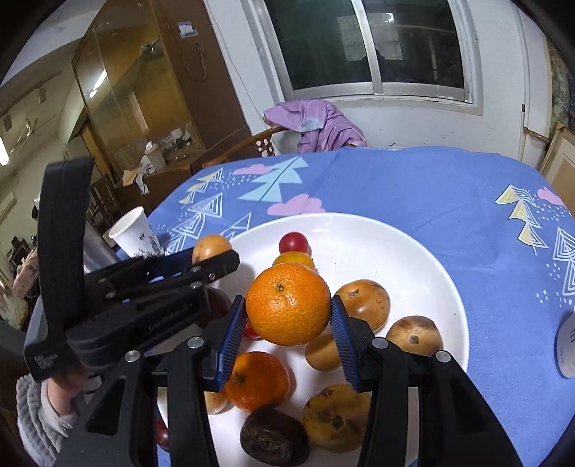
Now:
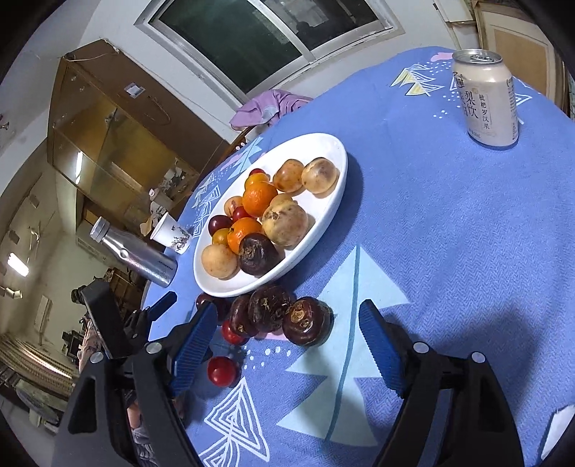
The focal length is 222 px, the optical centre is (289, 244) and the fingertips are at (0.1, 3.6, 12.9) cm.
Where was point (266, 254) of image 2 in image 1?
[295, 453]
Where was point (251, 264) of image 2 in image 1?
[265, 453]
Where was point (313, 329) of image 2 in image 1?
out of view
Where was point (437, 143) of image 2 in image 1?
[530, 345]
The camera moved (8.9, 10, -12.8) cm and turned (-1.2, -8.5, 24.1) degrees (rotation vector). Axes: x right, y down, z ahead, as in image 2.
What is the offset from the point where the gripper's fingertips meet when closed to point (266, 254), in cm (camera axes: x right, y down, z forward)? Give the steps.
Match in image 1: (295, 453)
Lens distortion: too large to triangulate
Depth ≈ 21.2 cm
Right of the camera = (x - centre x) * depth / focal length = (266 - 289) * 21.2 / 222 = -2.2 cm
Down from the camera = (y - centre y) * depth / focal length = (254 - 244) * 21.2 / 222 = 1.0 cm
From the fingertips = (right, down, depth) - fingertips = (-2.2, 1.0, 21.2) - (0.1, 3.6, 12.9) = (-2.3, -2.6, 8.3) cm
Would closing now pinch that exact spot? no
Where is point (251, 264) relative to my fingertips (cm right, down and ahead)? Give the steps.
Match in image 1: (265, 453)
Lens distortion: too large to triangulate
Depth ≈ 21.7 cm
Right of the camera = (x - centre x) * depth / focal length = (251 - 289) * 21.7 / 222 = -3.7 cm
Down from the camera = (y - centre y) * depth / focal length = (264 - 244) * 21.7 / 222 = 2.0 cm
From the fingertips = (right, down, depth) - fingertips = (-3.7, 2.0, 21.7) - (0.1, 3.6, 12.9) = (-3.8, -1.6, 8.8) cm
Would closing now pinch that exact spot? no
